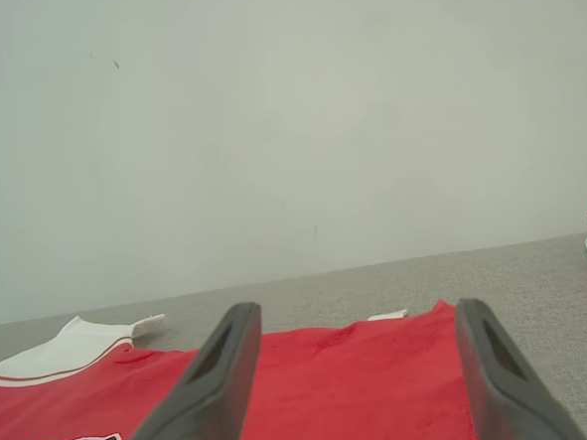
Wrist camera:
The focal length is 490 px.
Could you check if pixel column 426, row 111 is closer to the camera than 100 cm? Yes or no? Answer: Yes.
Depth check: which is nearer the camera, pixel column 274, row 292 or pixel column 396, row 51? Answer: Pixel column 274, row 292.
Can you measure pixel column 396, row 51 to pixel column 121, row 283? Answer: 49.3 cm.
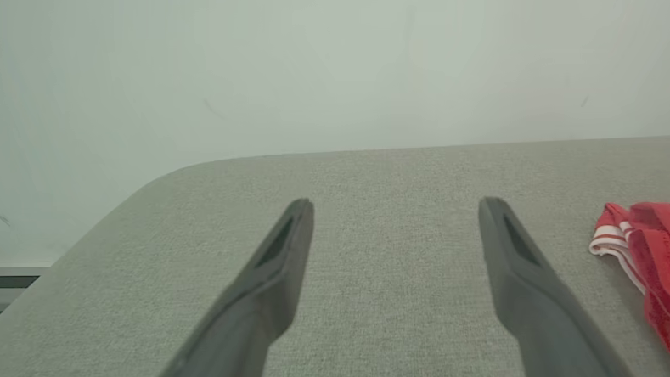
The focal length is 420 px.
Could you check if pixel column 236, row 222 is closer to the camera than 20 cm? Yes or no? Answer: No.
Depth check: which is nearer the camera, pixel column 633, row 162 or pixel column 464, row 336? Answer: Pixel column 464, row 336.
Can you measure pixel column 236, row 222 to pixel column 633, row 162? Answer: 39.6 cm.
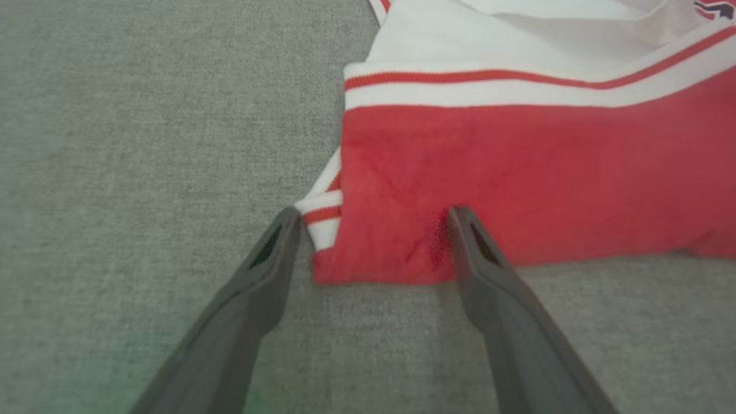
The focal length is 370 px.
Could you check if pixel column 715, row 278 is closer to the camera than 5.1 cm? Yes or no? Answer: No.
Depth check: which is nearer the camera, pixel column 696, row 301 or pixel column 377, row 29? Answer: Pixel column 696, row 301.
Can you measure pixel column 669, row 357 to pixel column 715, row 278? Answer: 3.6 cm.
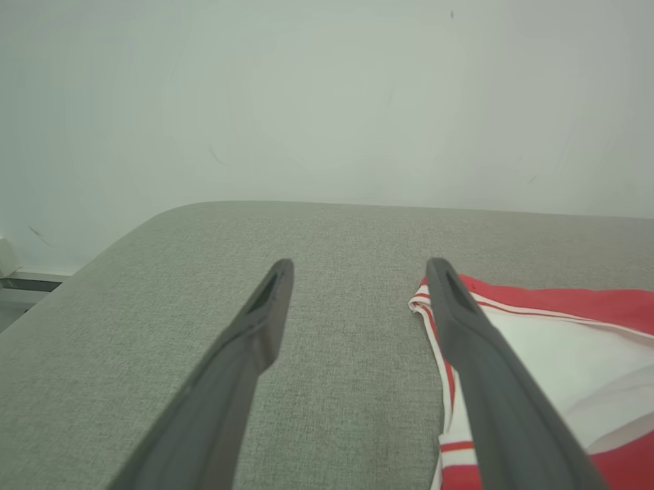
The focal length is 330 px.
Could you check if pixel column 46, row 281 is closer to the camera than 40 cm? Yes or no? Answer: No.
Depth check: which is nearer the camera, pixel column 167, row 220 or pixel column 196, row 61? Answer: Pixel column 167, row 220.
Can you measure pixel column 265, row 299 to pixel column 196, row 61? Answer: 61.6 cm.
